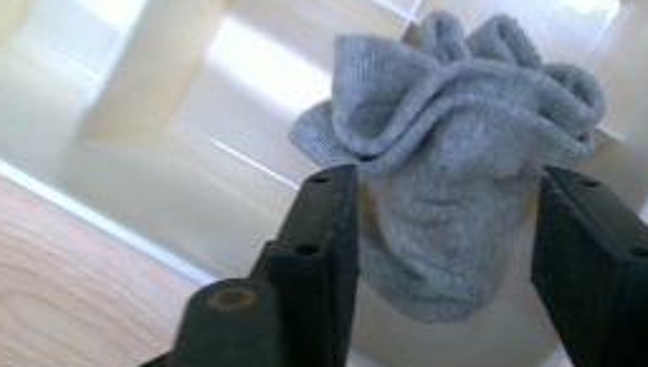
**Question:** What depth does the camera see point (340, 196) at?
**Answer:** Looks like 3.6 in.

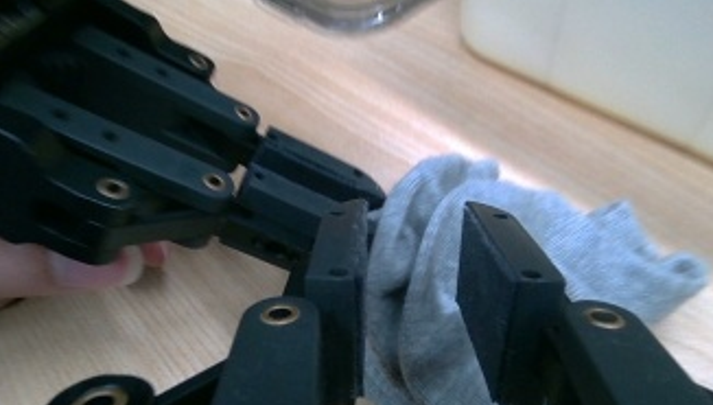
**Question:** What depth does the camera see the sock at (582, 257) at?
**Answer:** Looks like 4.4 in.

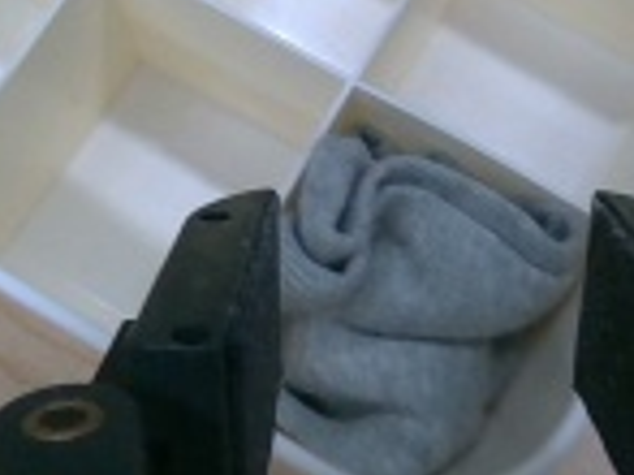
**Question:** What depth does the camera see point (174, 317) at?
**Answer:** Looks like 3.1 in.

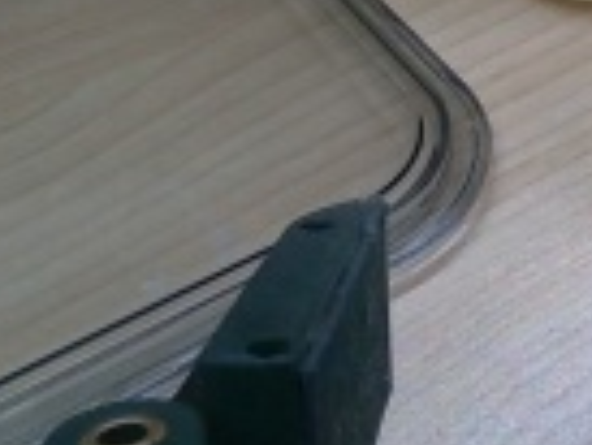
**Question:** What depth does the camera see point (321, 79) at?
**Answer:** Looks like 7.4 in.

